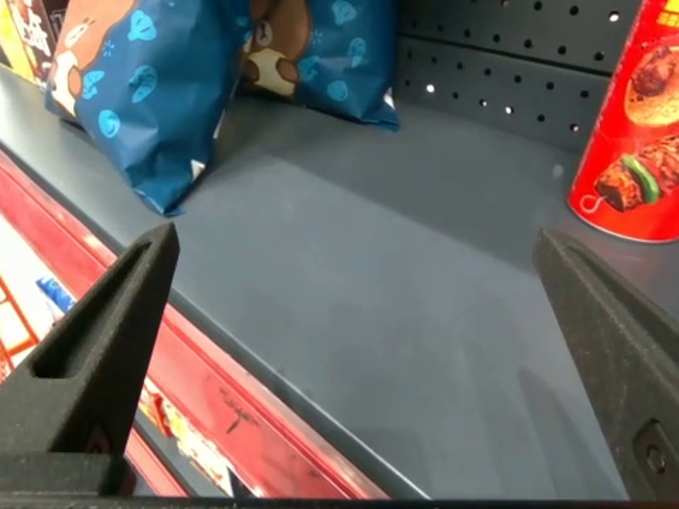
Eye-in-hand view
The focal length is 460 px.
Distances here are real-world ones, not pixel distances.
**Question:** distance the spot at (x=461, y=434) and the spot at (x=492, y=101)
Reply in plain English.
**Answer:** Estimated: 29.1 centimeters.

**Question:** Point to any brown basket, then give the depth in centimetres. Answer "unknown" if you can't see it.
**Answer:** unknown

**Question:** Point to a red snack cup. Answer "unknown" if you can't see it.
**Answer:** (x=675, y=120)

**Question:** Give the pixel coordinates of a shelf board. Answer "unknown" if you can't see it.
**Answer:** (x=369, y=242)

